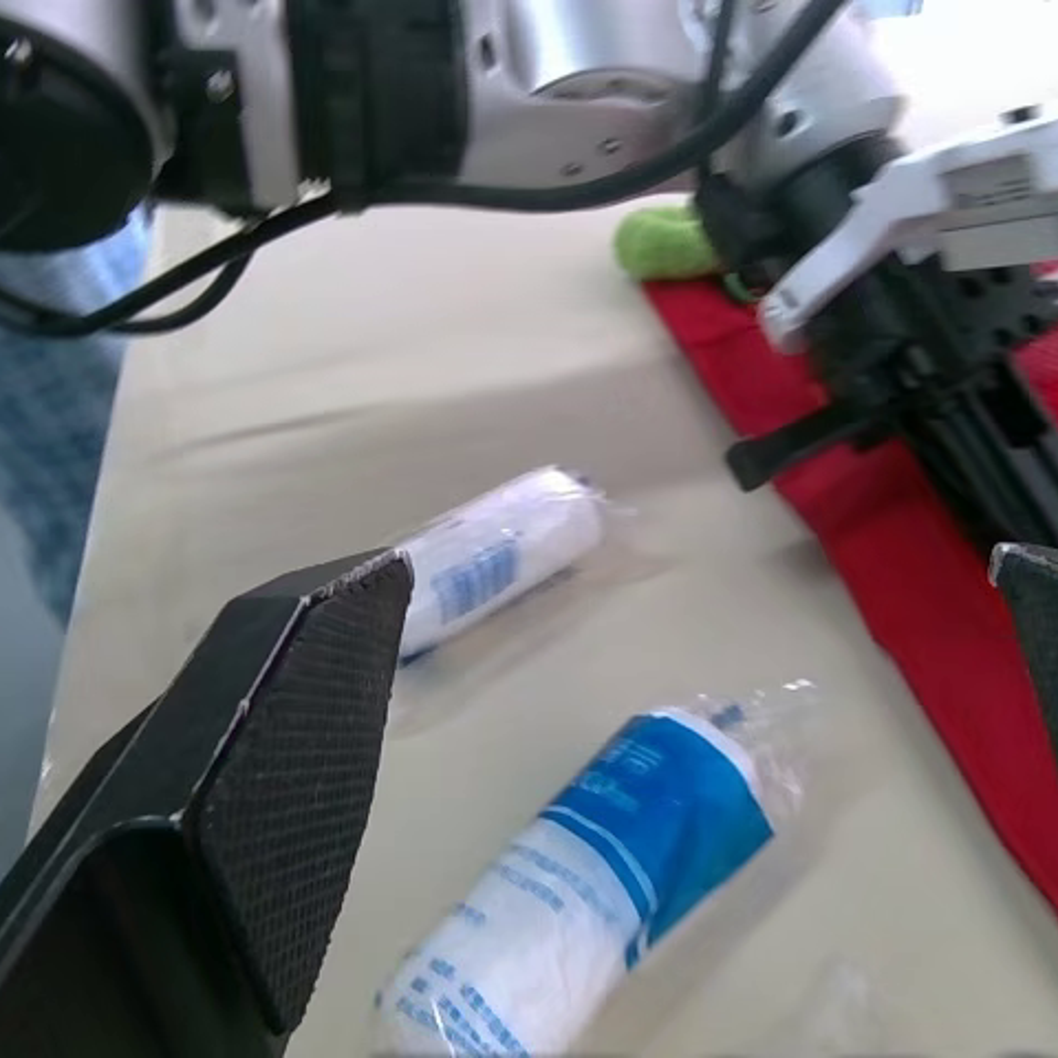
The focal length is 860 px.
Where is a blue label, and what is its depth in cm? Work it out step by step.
Position in the image: (613, 856)
Opposite edges: (591, 764), (707, 893)
Apparent size = sqrt((707 - 591)**2 + (893 - 764)**2) = 173 px
Real size ~ 3.5 cm
Depth = focal length * real size / apparent size = 860 * 3.5 / 173 = 17.4 cm
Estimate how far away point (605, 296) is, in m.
0.355
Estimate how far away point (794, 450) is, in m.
0.224
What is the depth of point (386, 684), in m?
0.094
